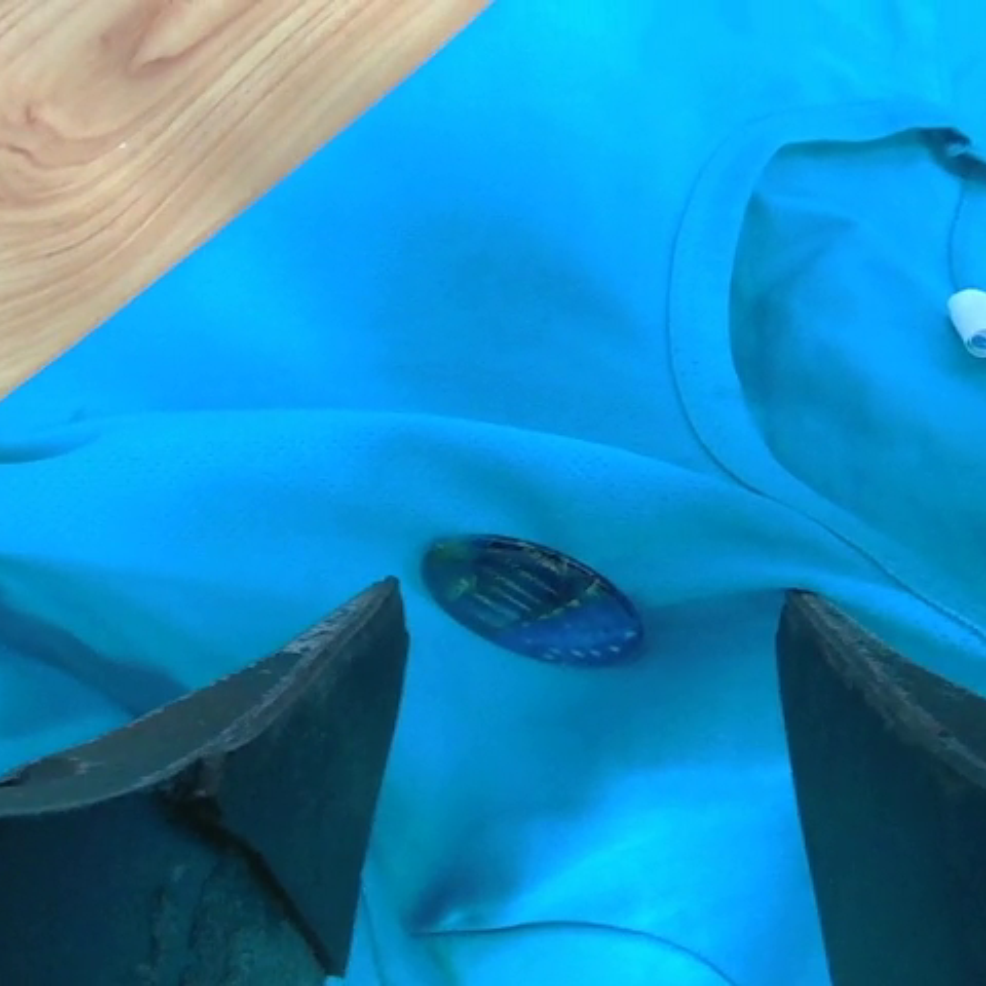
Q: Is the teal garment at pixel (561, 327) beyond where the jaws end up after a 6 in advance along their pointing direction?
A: Nope
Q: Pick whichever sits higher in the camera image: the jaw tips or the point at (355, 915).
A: The jaw tips
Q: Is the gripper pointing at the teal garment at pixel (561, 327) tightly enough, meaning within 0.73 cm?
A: Nope
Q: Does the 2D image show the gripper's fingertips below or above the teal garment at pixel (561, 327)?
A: Below
